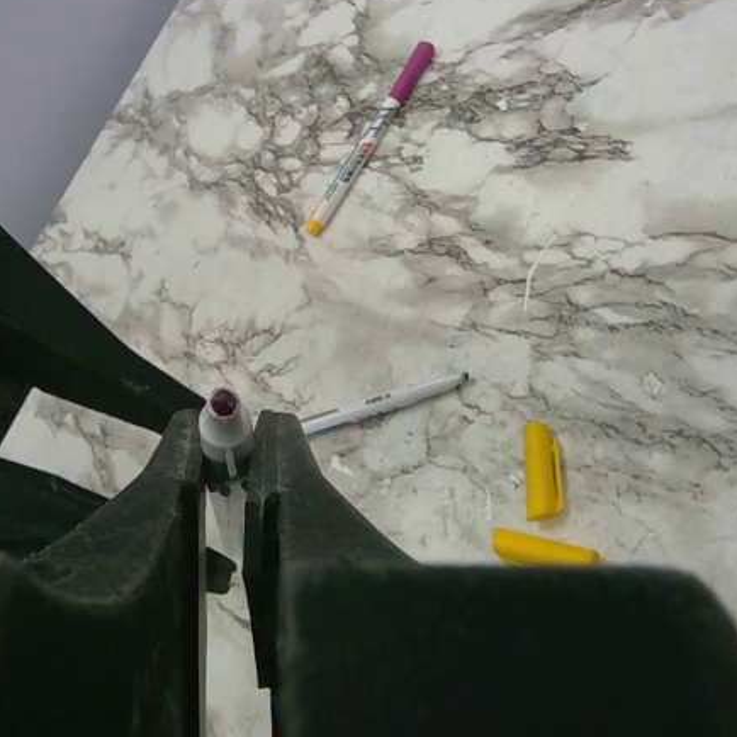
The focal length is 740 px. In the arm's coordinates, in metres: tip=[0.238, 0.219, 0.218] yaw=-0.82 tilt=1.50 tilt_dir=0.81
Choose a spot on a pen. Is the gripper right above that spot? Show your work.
Pen: pixel (420, 58)
Going straight down, the gripper lands at: (592, 613)
Error right in the picture ≈ -0.014 m
Error up in the picture ≈ 0.336 m
Picture right, in the arm's axes = (cos(yaw), sin(yaw)) = (cos(-0.82), sin(-0.82)) = (0.682, -0.731)
Picture up, in the arm's axes = (-sin(yaw), cos(yaw)) = (0.731, 0.682)
Move = error right × picture right + error up × picture up = -0.014 × (0.682, -0.731) + 0.336 × (0.731, 0.682) = (0.236, 0.239) m
Target = tip + move = (0.238, 0.219) + (0.236, 0.239) = (0.474, 0.458) m
Distance to move = √(0.236² + 0.239²) = 0.336 m
Lined up (within 0.02 m)? 0.336 ≥ 0.02, so no
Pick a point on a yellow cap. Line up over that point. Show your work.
Yellow cap: pixel (540, 444)
Going straight down, the gripper lands at: (592, 613)
Error right in the picture ≈ -0.001 m
Error up in the picture ≈ 0.068 m
Picture right, in the arm's axes = (cos(yaw), sin(yaw)) = (cos(-0.82), sin(-0.82)) = (0.682, -0.731)
Picture up, in the arm's axes = (-sin(yaw), cos(yaw)) = (0.731, 0.682)
Move = error right × picture right + error up × picture up = -0.001 × (0.682, -0.731) + 0.068 × (0.731, 0.682) = (0.049, 0.047) m
Target = tip + move = (0.238, 0.219) + (0.049, 0.047) = (0.287, 0.266) m
Distance to move = √(0.049² + 0.047²) = 0.068 m
Lined up before moving (within 0.02 m)? 0.068 ≥ 0.02, so no
